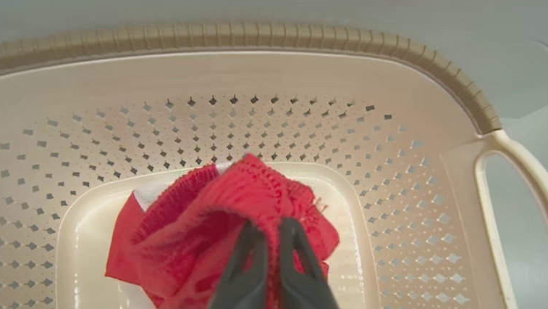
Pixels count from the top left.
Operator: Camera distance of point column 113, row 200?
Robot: 0.257 metres.
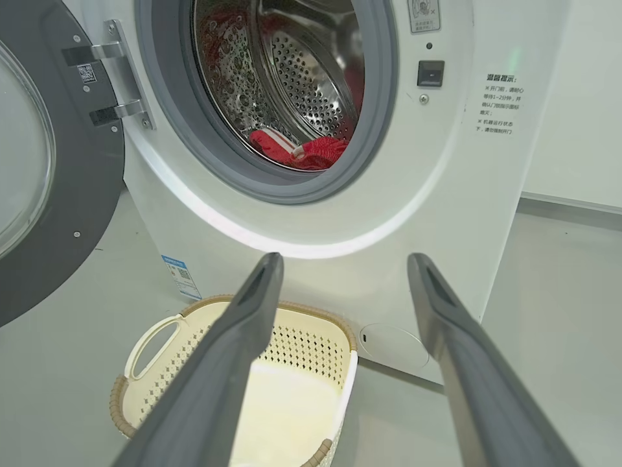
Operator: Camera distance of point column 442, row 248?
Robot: 0.322 metres.
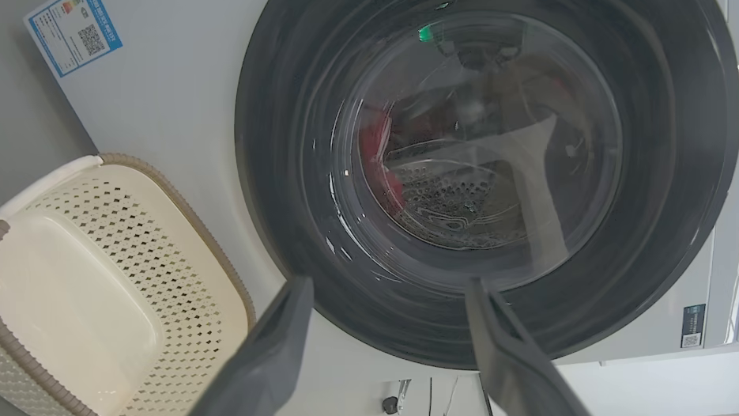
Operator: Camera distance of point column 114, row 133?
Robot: 0.413 metres.
